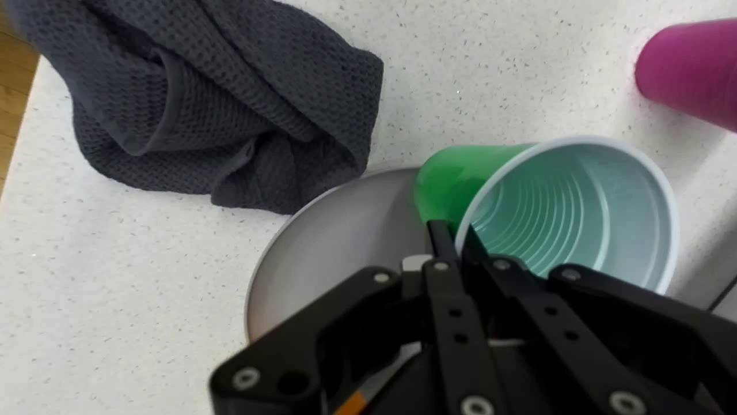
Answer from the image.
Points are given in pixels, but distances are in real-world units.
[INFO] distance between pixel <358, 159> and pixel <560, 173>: 11.6 cm.
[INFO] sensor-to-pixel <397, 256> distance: 34.7 cm.
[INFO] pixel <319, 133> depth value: 25.7 cm.
